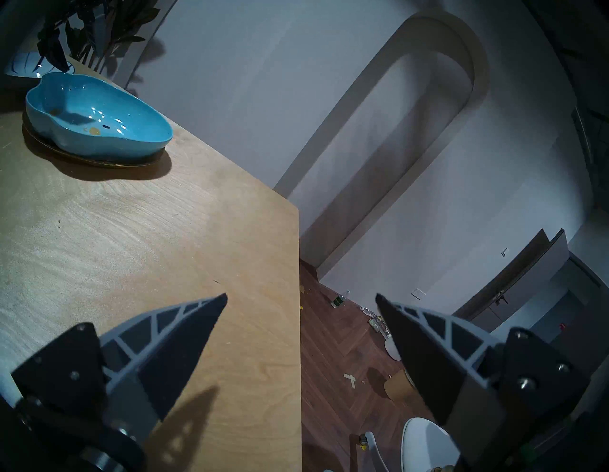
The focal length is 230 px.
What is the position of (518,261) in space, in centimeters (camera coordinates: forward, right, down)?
(241.6, 263.4, 30.6)

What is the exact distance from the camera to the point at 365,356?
5.503 ft

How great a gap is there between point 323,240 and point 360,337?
0.872 meters

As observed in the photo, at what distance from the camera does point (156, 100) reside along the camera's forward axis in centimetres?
146.3

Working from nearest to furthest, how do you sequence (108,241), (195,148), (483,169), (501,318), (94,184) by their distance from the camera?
(108,241) → (94,184) → (195,148) → (483,169) → (501,318)

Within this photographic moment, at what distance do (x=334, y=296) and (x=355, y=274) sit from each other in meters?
0.271

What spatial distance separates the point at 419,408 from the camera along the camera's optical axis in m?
1.554

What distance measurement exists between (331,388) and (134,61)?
7.958 feet

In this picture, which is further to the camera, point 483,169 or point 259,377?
point 483,169

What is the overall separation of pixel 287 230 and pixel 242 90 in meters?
1.451

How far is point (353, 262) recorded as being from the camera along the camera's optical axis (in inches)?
78.54

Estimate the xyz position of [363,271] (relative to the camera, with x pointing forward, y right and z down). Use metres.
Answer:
(2.044, 0.553, 0.312)

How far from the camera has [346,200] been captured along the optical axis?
6.308ft

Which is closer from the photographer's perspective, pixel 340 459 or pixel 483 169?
pixel 340 459

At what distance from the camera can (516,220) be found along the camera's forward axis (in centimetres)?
216.9

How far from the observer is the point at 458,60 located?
1.415m

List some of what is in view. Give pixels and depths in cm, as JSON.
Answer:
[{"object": "gold plate", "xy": [98, 162], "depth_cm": 23.7}]

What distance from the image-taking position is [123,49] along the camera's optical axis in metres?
1.113
